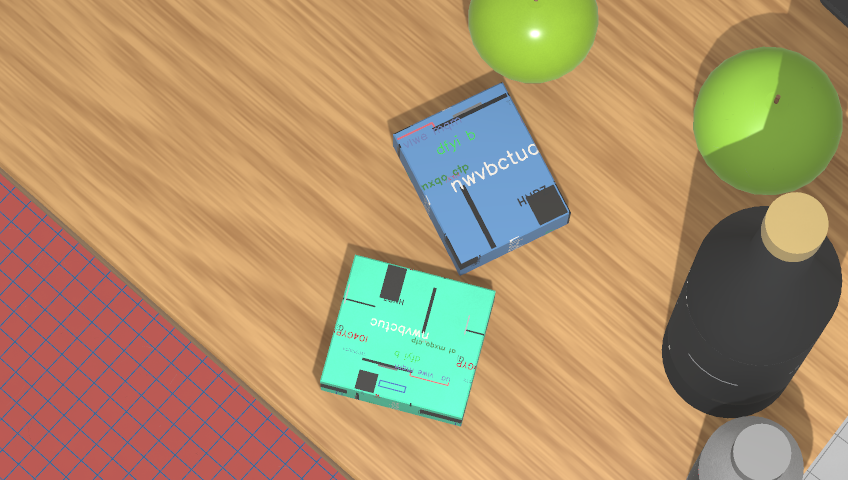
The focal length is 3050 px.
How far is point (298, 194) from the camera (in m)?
1.752
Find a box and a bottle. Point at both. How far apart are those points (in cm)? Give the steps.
Box: pixel (481, 178), depth ≈ 172.8 cm
Bottle: pixel (752, 306), depth ≈ 151.7 cm
Offset in the image plane ≈ 14.7 cm
Depth offset = 172.8 - 151.7 = 21.1 cm
Total distance = √(offset in the image plane² + depth offset²) = √(14.7² + 21.1²) = 25.7 cm
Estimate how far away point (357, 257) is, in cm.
171.5
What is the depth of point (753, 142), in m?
1.688
